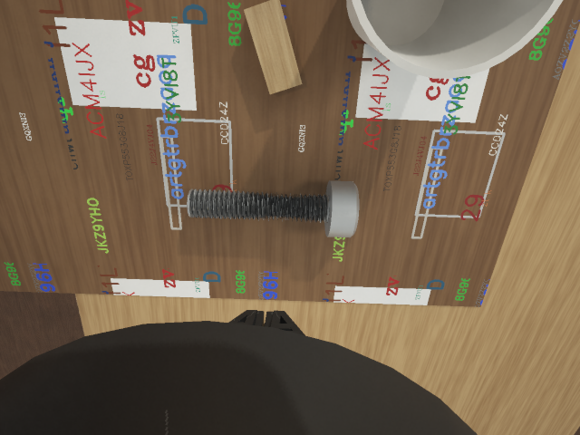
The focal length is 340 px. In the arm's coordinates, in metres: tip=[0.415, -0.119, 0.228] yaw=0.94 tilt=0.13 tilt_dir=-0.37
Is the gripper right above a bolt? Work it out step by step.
Bolt: pixel (309, 207)
Where the gripper would land: (278, 181)
Offset right in the picture ≈ 0.021 m
Offset up in the picture ≈ -0.009 m
Picture right, in the arm's axes = (cos(yaw), sin(yaw)) = (cos(0.94), sin(0.94)) = (0.590, 0.808)
Picture up, in the arm's axes = (-sin(yaw), cos(yaw)) = (-0.808, 0.590)
Move = offset right × picture right + offset up × picture up = 0.021 × (0.590, 0.808) + (-0.009) × (-0.808, 0.590) = (0.020, 0.012) m
Target = tip + move = (0.415, -0.119) + (0.020, 0.012) = (0.435, -0.107) m
Distance to move = √(0.020² + 0.012²) = 0.023 m
Lined up (within 0.02 m)? 0.023 ≥ 0.02, so no
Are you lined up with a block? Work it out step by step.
Block: pixel (273, 45)
Where the gripper would land: (278, 181)
Offset right in the picture ≈ -0.002 m
Offset up in the picture ≈ 0.085 m
Picture right, in the arm's axes = (cos(yaw), sin(yaw)) = (cos(0.94), sin(0.94)) = (0.590, 0.808)
Picture up, in the arm's axes = (-sin(yaw), cos(yaw)) = (-0.808, 0.590)
Move = offset right × picture right + offset up × picture up = -0.002 × (0.590, 0.808) + 0.085 × (-0.808, 0.590) = (-0.070, 0.049) m
Target = tip + move = (0.415, -0.119) + (-0.070, 0.049) = (0.345, -0.070) m
Distance to move = √((-0.070)² + 0.049²) = 0.085 m
Lined up (within 0.02 m)? 0.085 ≥ 0.02, so no
